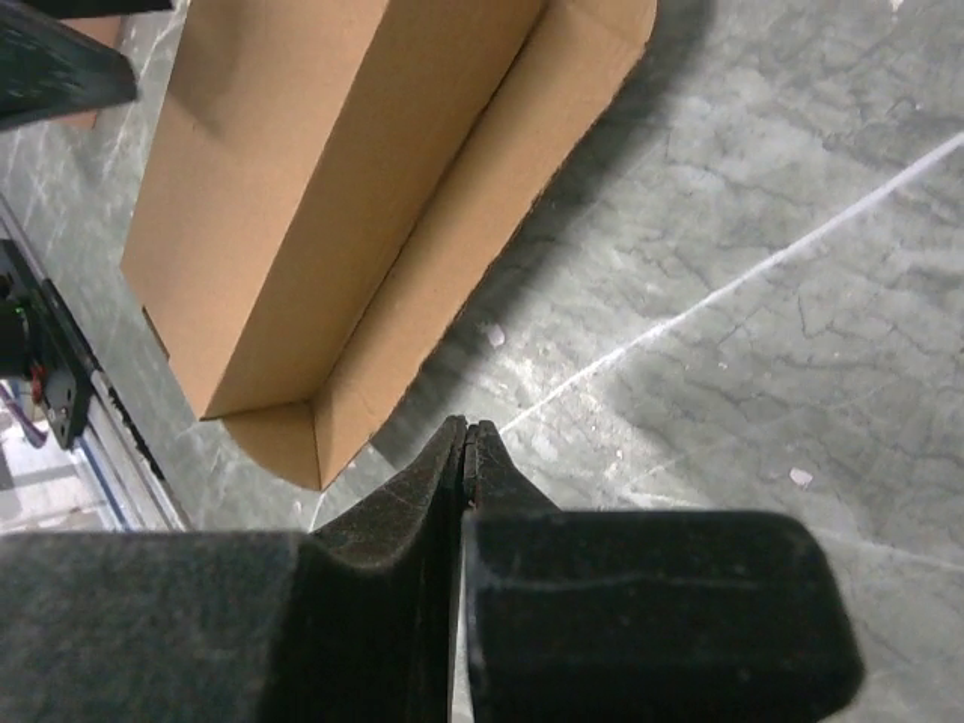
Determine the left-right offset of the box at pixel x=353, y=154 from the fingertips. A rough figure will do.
From here, 4 centimetres to the left.
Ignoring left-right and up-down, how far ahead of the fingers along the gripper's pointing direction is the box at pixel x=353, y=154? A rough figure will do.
About 7 centimetres along the axis.
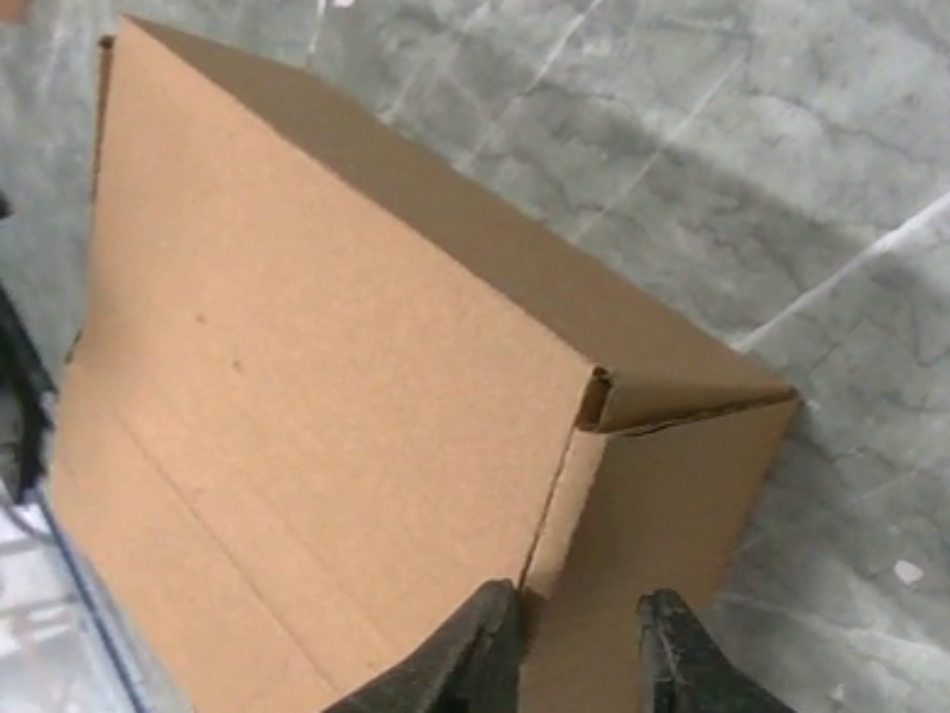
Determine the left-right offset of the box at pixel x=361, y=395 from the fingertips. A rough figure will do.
From here, 4 centimetres to the left.
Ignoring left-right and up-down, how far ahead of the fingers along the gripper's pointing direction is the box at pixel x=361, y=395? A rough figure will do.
About 4 centimetres along the axis.
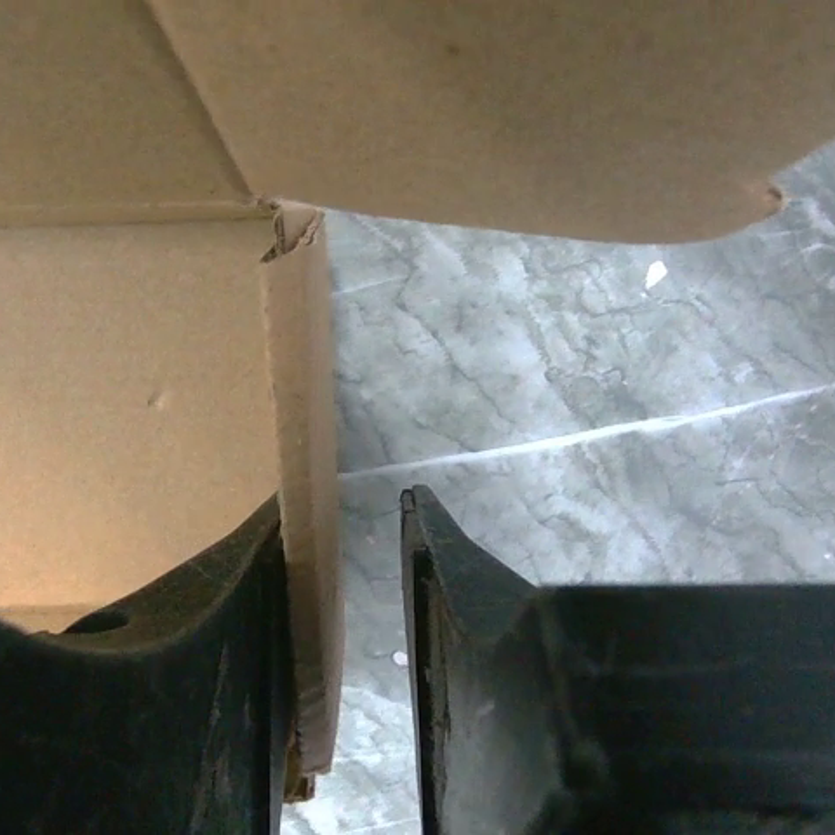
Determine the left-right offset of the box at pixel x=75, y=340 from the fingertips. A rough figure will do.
From here, 6 centimetres to the left.
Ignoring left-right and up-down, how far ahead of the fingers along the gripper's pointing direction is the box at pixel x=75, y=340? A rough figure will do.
About 2 centimetres along the axis.
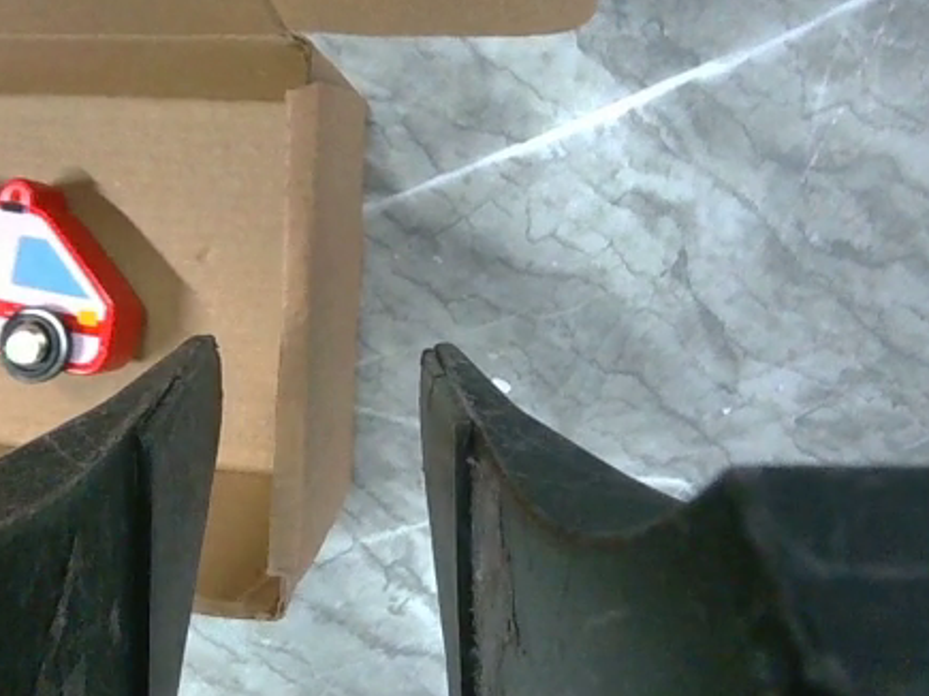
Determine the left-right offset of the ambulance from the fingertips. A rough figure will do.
From here, 8 centimetres to the left.
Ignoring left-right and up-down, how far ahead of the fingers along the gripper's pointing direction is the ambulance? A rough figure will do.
About 3 centimetres along the axis.
